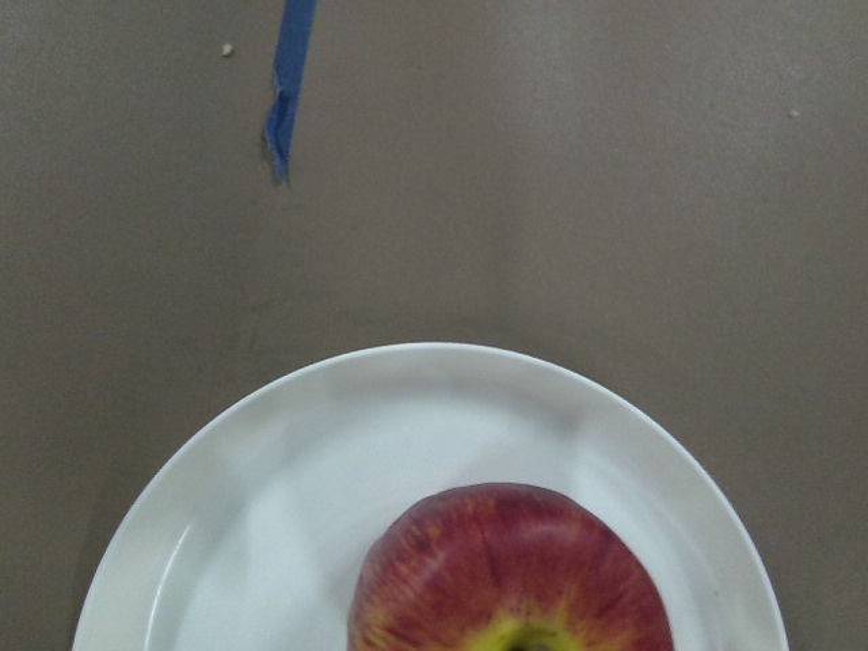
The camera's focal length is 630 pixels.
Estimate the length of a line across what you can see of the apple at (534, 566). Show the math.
Physical size: about 6.3 cm
Edges: (362, 566), (643, 566)
Apparent size = 643 - 362 = 281 px
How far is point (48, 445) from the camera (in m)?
0.18
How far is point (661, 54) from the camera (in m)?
0.20
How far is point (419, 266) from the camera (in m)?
0.19
